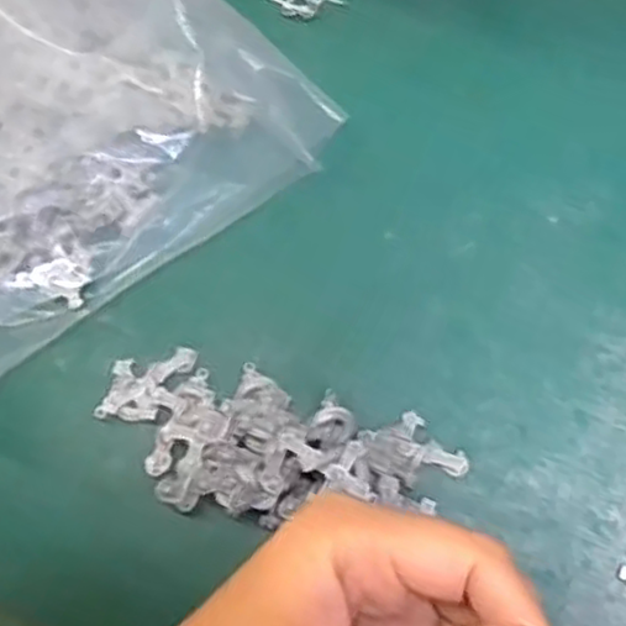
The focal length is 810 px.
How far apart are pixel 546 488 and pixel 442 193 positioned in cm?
16.4

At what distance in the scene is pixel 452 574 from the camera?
0.196 metres

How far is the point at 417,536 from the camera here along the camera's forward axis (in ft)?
0.654

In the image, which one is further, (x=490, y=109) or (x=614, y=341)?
(x=490, y=109)

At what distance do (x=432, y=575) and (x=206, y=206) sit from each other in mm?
286

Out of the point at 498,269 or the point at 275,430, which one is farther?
the point at 498,269

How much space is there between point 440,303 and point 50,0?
0.244 m

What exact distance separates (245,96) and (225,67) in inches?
0.78

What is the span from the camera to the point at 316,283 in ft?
1.418

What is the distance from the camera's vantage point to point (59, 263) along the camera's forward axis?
43.5 cm

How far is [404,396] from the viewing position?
417 mm

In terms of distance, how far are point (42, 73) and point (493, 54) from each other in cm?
25.8

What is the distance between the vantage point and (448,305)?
0.429m

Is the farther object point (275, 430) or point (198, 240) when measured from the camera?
point (198, 240)

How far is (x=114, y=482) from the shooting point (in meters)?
0.409

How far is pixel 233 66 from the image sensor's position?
44.8 centimetres

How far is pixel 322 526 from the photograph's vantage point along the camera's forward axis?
0.671 feet

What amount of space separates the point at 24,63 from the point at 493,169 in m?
0.261

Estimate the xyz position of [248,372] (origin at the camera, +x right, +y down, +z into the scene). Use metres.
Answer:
(-0.031, 0.028, 0.415)

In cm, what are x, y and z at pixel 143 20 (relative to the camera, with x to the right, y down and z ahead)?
(-8.0, -13.9, 37.8)

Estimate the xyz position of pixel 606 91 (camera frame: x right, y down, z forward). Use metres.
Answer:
(0.178, -0.133, 0.463)
